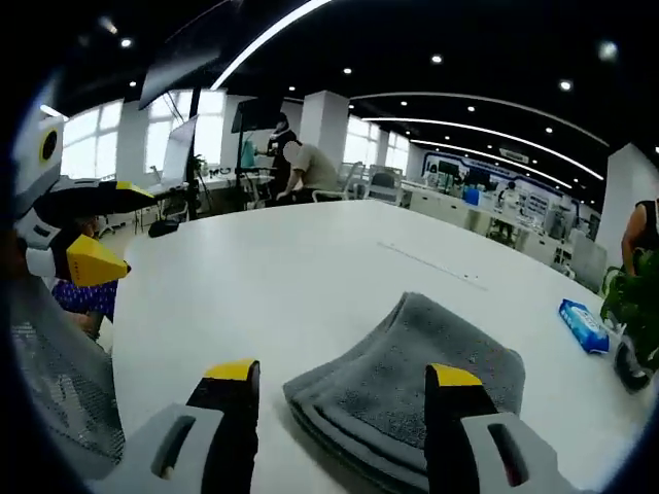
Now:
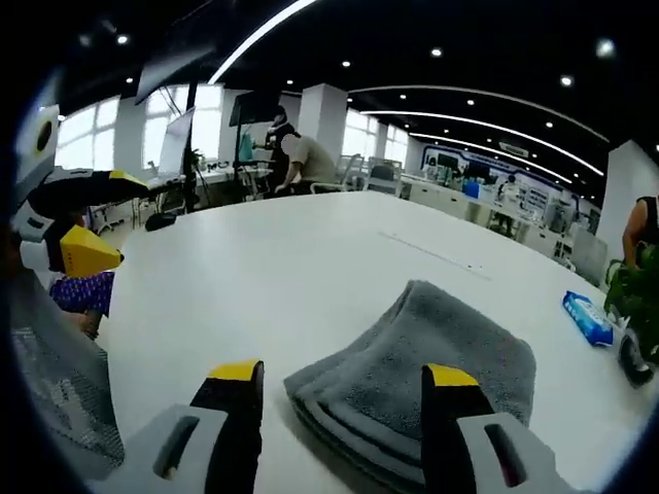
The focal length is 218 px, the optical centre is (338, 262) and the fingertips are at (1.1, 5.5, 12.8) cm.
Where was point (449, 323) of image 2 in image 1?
[440, 334]
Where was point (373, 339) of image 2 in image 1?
[367, 348]
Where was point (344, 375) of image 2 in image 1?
[338, 382]
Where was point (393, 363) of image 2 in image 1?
[385, 371]
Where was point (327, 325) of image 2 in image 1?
[325, 334]
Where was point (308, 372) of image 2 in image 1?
[307, 377]
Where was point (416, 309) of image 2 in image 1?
[409, 320]
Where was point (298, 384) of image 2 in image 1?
[296, 389]
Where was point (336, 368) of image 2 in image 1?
[331, 375]
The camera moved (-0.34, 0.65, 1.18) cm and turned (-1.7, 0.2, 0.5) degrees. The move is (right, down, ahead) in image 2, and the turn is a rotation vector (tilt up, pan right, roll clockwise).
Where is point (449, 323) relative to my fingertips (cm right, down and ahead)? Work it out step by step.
In image 1: (440, 334)
Lens distortion: too large to triangulate
Depth by eye ≈ 17.0 cm
Right of the camera ≈ 9.8 cm
Down from the camera ≈ 5.4 cm
Offset = (right, down, depth) − fingertips = (9.8, 5.4, 17.0) − (1.1, 5.5, 12.8) = (8.7, -0.1, 4.2) cm
Is that point where the fingertips would close? no
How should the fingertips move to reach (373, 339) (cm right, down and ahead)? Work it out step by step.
In image 1: (367, 348)
Lens distortion: small
Without the rotation = (367, 348) rotated by (1.7, -0.2, -0.5) degrees = (367, 340)
Shift in x = 367 − 373 = -6 px, too small to triangulate
Depth by eye ≈ 18.3 cm
Right of the camera ≈ 3.1 cm
Down from the camera ≈ 6.8 cm
Offset = (right, down, depth) − fingertips = (3.1, 6.8, 18.3) − (1.1, 5.5, 12.8) = (2.0, 1.3, 5.5) cm
Is that point where the fingertips would close? no
